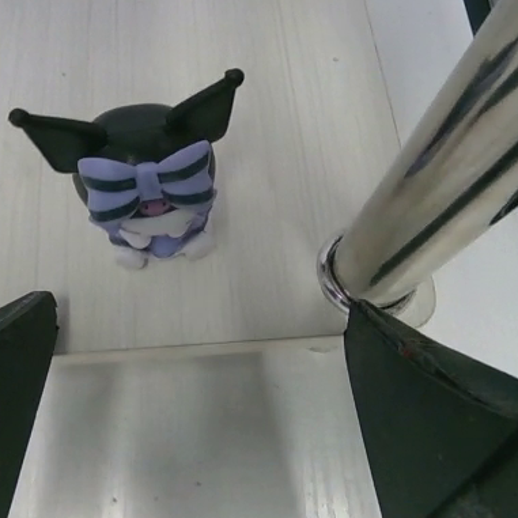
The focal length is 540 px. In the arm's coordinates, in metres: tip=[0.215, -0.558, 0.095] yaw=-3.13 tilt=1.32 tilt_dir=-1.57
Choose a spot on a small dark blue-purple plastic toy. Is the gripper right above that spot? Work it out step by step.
Small dark blue-purple plastic toy: at (142, 163)
Where the gripper would land: (198, 318)
Error right in the image ≈ -0.013 m
Error up in the image ≈ 0.019 m
Image right, in the arm's axes = (cos(yaw), sin(yaw)) = (cos(-3.13), sin(-3.13)) = (-1.000, -0.012)
Image up, in the arm's axes = (-sin(yaw), cos(yaw)) = (0.012, -1.000)
Move = error right · image right + error up · image up = -0.013 · (-1.000, -0.012) + 0.019 · (0.012, -1.000) = (0.013, -0.019) m
Goal = tip + move = (0.215, -0.558) + (0.013, -0.019) = (0.228, -0.577) m
Length of the move = √(0.013² + (-0.019)²) = 0.023 m
Lined up (within 0.02 m)? 0.023 ≥ 0.02, so no
